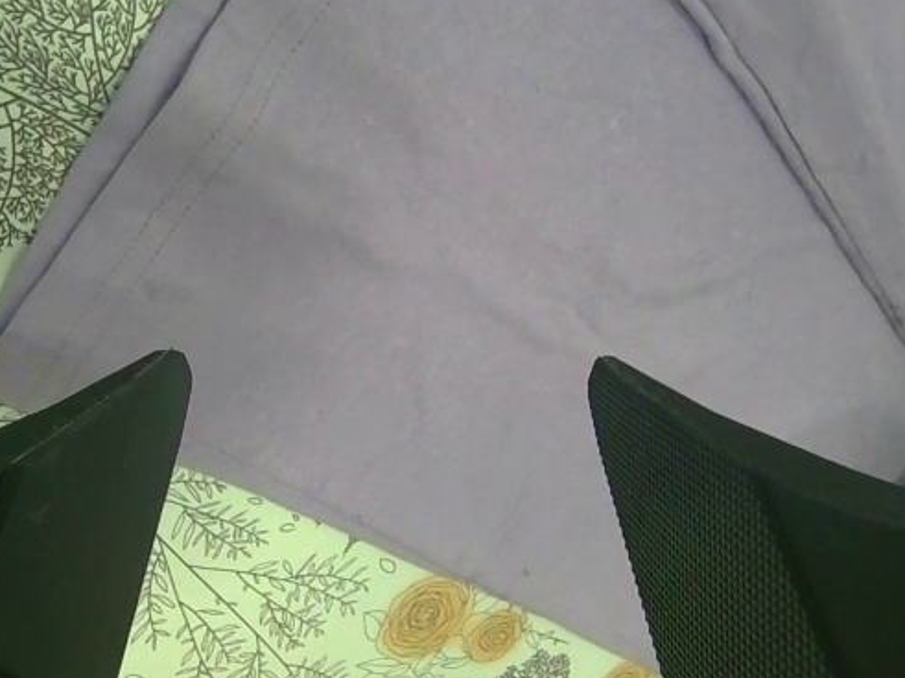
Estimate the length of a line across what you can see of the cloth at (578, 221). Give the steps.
True size ≈ 20.2 cm
Edge pixels: (366, 538), (700, 39)
Size in the image = √((700 - 366)² + (538 - 39)²) = 600 px
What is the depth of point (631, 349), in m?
0.273
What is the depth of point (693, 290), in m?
0.276
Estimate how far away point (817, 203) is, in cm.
28.8
